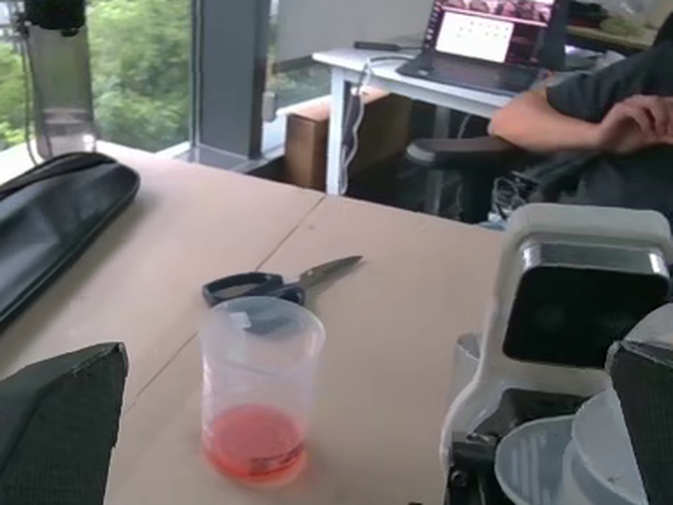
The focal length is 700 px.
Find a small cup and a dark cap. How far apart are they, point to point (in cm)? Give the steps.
Small cup: at (260, 342), depth ≈ 39.4 cm
Dark cap: at (53, 4), depth ≈ 70.5 cm
Gap across the image ≈ 41.8 cm
Depth gap = 70.5 - 39.4 = 31.1 cm
Distance = sqrt(gap across the image^2 + depth gap^2) = sqrt(41.8^2 + 31.1^2) = 52.1 cm
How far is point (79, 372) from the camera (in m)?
0.085
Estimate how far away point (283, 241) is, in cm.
68.2
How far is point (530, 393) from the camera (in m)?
0.219
